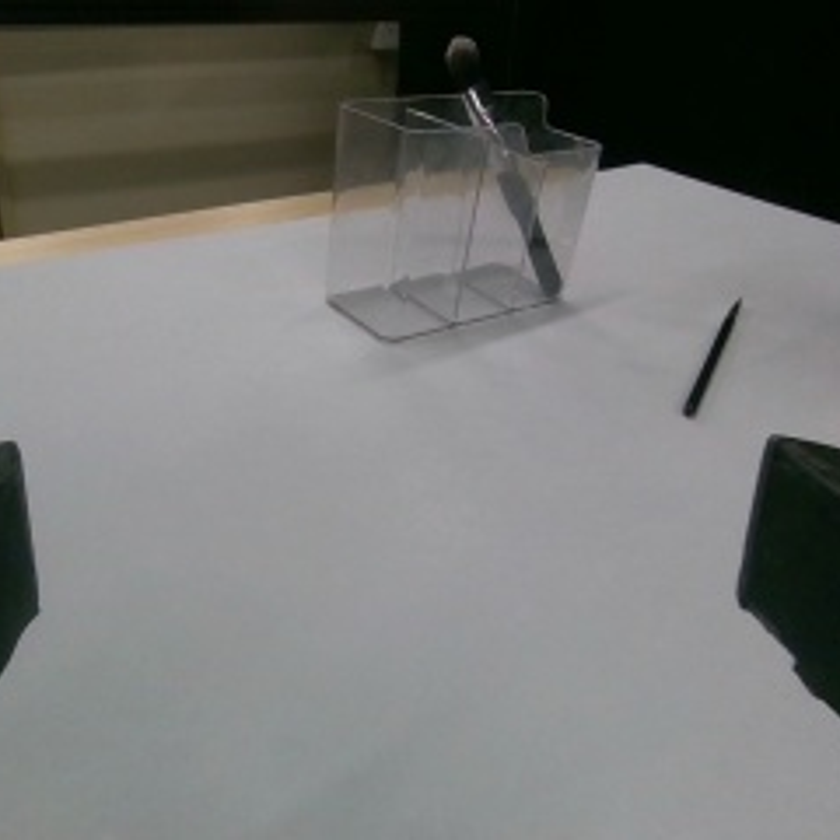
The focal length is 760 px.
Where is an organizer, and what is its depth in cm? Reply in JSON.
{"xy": [456, 194], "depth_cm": 34.2}
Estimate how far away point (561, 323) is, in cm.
40.1
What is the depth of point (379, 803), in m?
0.177
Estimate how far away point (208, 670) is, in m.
0.205
